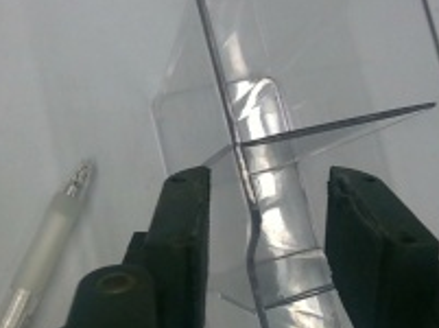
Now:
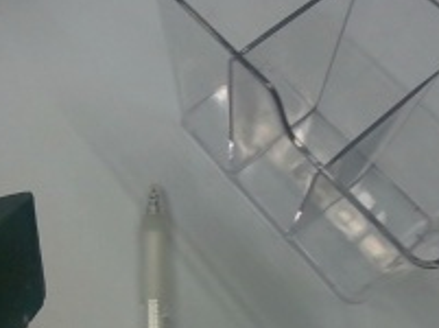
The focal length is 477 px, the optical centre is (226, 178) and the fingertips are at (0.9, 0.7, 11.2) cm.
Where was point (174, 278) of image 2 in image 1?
[60, 272]
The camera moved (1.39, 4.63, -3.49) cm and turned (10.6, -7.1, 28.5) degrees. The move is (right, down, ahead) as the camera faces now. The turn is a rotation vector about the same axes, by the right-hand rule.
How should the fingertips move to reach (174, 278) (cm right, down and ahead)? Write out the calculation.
Same point in image 1: (60, 272)
Lens distortion: small
Corrected for the turn = (60, 272) rotated by (-10.6, 7.1, -28.5) degrees = (201, 419)
Shift in y = 419 - 278 = 141 px
Pixels from centre = 419 - 178 = 241 px
Depth = (focal length × move down - pixels from centre × move ahead) / shift = (477 × 4.63 - 241 × (-3.49)) / 141 = (2208.51 - (-841.09)) / 141 = 3049.6 / 141 = 21.6 cm
Right of the camera = (x - centre x) × depth / focal length = (174 - 226) × 21.6 / 477 = -2.4 cm
Down from the camera = (y - centre y) × depth / focal length = (278 - 178) × 21.6 / 477 = 4.5 cm
From the fingertips = (right, down, depth) - fingertips = (-2.4, 4.5, 21.6) - (0.9, 0.7, 11.2) = (-3.3, 3.8, 10.4) cm
Would closing now pinch that exact spot? no
